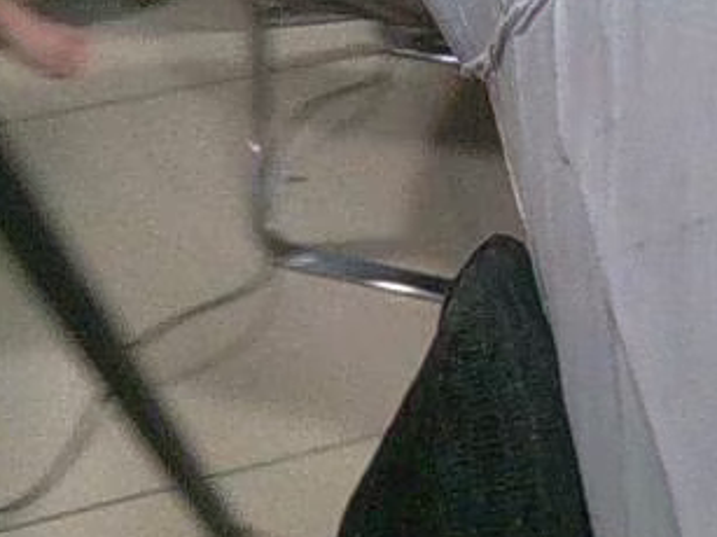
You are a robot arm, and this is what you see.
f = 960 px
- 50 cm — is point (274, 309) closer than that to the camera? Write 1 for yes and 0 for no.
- 0
